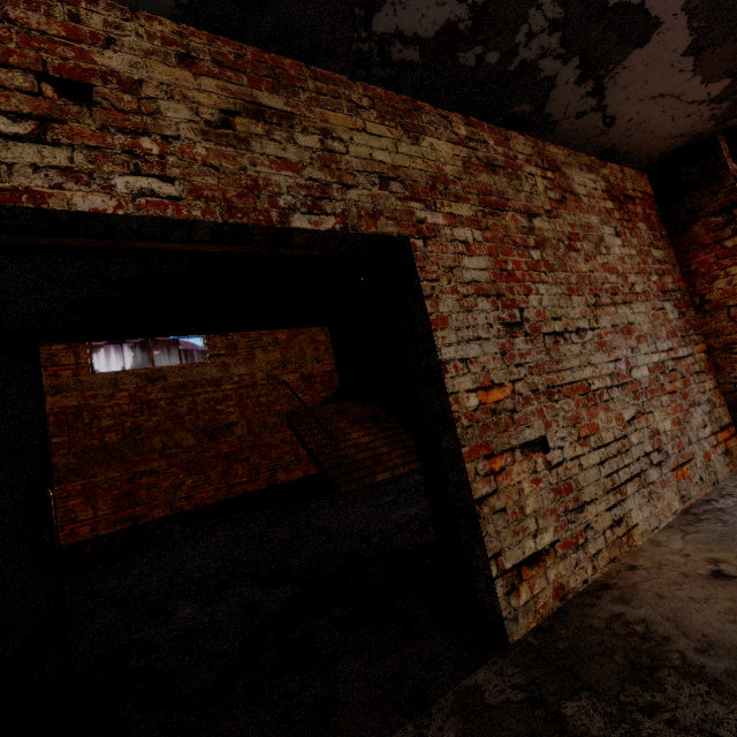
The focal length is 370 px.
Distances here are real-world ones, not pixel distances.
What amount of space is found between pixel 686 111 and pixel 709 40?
31.9 inches

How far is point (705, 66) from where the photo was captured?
269 cm

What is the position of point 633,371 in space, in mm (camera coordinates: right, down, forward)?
(2165, 23, 3006)

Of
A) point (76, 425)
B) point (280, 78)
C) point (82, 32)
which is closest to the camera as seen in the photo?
point (82, 32)

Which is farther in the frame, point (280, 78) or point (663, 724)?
point (280, 78)

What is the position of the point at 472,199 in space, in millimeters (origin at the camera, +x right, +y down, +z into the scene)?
(700, -1134, 2477)

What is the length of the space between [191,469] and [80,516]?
2.32m

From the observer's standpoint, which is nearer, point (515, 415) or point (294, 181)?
point (294, 181)

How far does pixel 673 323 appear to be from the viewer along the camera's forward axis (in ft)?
11.7

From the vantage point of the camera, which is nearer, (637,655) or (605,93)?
(637,655)

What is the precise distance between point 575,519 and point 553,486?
0.86 feet

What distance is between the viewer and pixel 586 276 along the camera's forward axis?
9.76 feet

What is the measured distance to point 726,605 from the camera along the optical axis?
1781mm

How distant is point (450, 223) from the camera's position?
7.59 ft

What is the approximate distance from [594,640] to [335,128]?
9.52 ft

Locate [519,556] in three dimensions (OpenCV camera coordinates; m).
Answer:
(0.82, 1.02, 1.99)

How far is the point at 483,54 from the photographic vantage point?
2205 mm

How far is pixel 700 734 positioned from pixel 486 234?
2468mm

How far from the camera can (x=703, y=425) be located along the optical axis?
3396 mm

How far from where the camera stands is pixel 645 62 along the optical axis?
99.9 inches

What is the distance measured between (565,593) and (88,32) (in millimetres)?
3528

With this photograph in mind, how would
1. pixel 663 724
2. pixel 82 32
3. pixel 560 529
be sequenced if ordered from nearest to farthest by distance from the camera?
1. pixel 663 724
2. pixel 82 32
3. pixel 560 529

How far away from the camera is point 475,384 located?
2111 mm
